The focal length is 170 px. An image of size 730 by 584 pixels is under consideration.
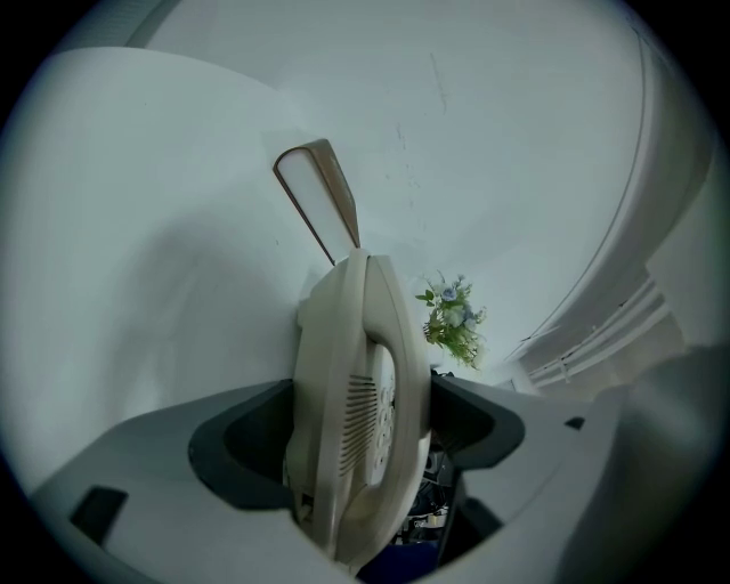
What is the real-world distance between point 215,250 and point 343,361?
0.322 ft

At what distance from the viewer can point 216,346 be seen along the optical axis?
0.071m

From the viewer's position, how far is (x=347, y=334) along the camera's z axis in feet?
0.272

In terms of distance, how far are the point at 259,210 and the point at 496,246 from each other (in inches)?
27.26

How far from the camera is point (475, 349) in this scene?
0.471 m

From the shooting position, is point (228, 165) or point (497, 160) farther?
point (497, 160)

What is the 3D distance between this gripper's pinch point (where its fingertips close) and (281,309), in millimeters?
86

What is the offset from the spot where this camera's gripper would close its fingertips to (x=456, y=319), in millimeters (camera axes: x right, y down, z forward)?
(258, 22, 342)

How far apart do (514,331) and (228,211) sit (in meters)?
1.812

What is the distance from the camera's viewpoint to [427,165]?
12.99 inches

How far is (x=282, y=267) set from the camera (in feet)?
0.473

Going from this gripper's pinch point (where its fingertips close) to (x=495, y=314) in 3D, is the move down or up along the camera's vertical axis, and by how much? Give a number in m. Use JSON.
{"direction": "down", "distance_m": 0.072}

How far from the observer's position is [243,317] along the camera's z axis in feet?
0.309

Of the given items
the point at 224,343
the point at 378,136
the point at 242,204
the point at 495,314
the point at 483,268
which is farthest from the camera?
the point at 495,314

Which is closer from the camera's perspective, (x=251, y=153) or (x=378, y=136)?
(x=251, y=153)

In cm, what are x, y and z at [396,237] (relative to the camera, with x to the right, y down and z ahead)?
(9.5, -16.1, 47.6)

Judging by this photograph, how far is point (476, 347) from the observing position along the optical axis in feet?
1.547

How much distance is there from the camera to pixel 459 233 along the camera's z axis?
472 millimetres

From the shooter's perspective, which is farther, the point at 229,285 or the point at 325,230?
the point at 325,230

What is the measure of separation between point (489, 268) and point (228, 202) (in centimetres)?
78.4

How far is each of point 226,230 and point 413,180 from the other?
40.6 centimetres

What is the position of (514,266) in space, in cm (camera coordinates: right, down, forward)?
(64.9, -11.7, 59.4)

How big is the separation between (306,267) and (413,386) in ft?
0.518

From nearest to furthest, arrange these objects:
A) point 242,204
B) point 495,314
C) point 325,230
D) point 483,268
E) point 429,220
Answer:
point 242,204, point 325,230, point 429,220, point 483,268, point 495,314

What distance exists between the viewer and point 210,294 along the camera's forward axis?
7.5cm

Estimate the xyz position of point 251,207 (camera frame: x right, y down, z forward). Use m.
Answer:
(-0.092, -0.072, 0.119)

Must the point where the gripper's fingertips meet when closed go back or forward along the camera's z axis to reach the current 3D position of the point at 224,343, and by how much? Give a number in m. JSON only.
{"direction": "back", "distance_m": 0.034}
